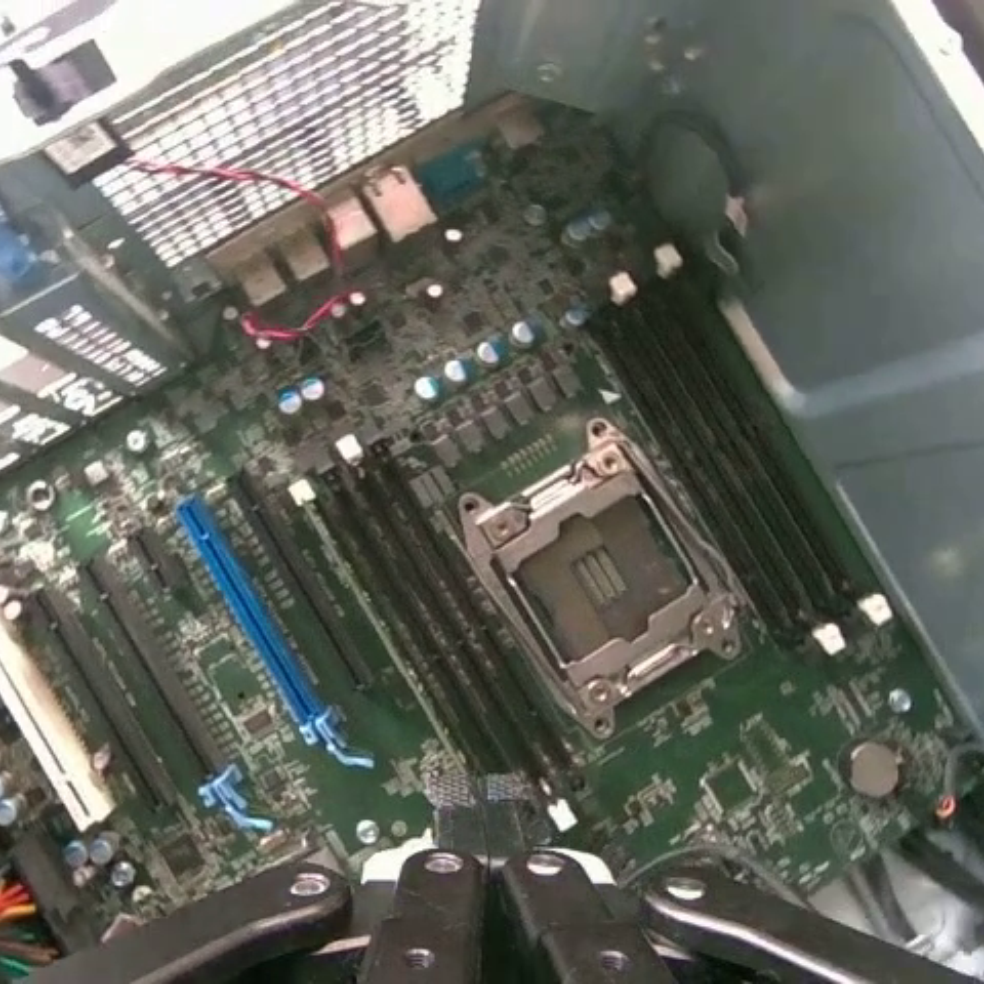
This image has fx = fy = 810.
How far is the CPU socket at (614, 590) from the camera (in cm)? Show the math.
Actual size ≈ 8.4 cm
Endpoints: (543, 478), (665, 671)
Size in pixels = √((665 - 543)² + (671 - 478)²) = 228 px
Distance = focal length · actual size / size in pixels = 810 · 8.4 / 228 = 29.8 cm
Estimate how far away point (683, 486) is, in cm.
30.6
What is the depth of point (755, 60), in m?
0.22
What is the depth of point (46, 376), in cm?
23.8
